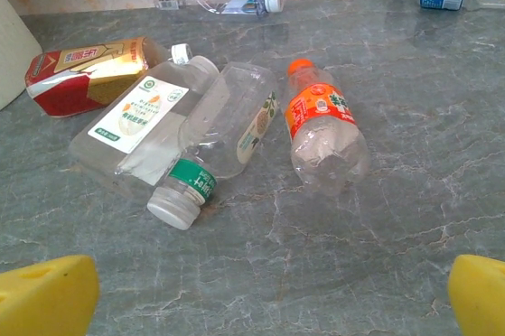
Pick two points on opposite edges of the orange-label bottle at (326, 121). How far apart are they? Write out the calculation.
Actual size ≈ 6.0 cm
Opposite edges: (290, 139), (350, 110)
Apparent size = sqrt((350 - 290)^2 + (139 - 110)^2) = 67 px
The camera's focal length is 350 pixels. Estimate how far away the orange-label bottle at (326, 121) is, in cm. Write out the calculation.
Distance = focal length * actual size / apparent size = 350 * 6.0 / 67 = 31.3 cm
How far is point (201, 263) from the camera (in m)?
0.289
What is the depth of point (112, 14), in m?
0.583
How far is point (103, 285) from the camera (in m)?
0.291
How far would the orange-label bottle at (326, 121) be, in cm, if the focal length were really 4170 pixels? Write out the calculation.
Distance = focal length * actual size / apparent size = 4170 * 6.0 / 67 = 373.4 cm
